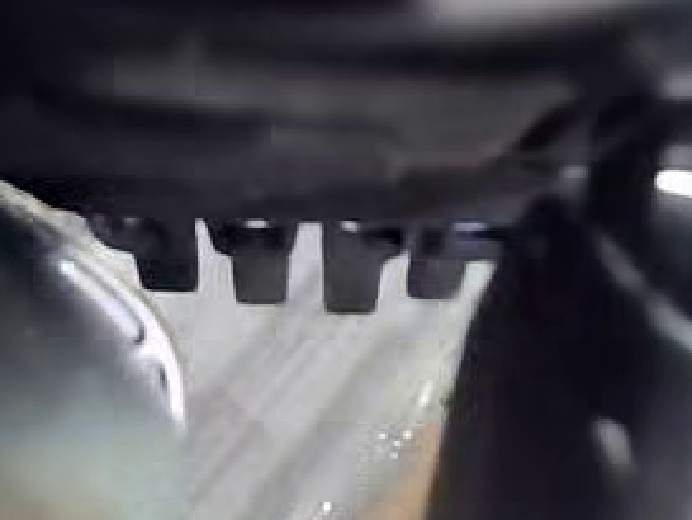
In camera coordinates, the surface at column 201, row 171 has a depth of 63 mm.
The distance between the lens and the surface at column 46, row 186 is 68 mm.
The surface at column 145, row 166 appears at a camera distance of 63 mm.
From where the picture was taken, the surface at column 320, row 399 is about 731 mm away.
Looking at the surface at column 391, row 391 and the surface at column 381, row 173, the one further back is the surface at column 391, row 391.
By my estimate, the surface at column 77, row 396 is 90 mm from the camera.
